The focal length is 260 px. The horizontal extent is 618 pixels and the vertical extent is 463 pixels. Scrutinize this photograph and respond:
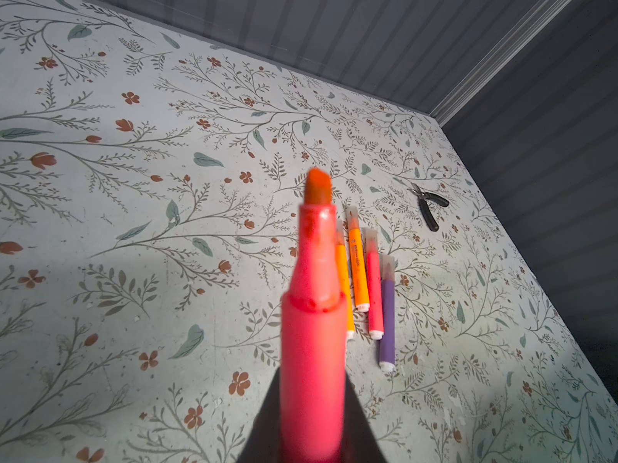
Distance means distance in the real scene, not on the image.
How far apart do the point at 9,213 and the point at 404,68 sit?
2.294 ft

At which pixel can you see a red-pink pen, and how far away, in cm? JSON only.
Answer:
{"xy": [314, 320], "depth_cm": 5.3}

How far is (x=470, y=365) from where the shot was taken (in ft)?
1.115

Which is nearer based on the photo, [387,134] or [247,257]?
[247,257]

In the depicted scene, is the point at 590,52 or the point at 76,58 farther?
the point at 590,52

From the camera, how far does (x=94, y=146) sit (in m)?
0.237

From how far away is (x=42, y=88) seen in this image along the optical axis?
240mm

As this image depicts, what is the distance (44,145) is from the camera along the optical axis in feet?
0.715

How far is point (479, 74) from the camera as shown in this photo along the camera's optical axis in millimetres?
676

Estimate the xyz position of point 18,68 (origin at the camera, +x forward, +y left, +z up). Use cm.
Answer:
(23.8, 26.5, 14.0)

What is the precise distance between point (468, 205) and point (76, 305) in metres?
0.651

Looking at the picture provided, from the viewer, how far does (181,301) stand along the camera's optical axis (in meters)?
0.214

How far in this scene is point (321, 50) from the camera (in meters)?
0.510

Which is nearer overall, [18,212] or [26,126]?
[18,212]

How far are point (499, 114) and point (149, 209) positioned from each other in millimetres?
801

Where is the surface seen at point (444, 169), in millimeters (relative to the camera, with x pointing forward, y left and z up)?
(593, -309, 131)

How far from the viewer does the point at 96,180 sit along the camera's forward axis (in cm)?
22.5

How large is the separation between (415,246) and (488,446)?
23.7 cm
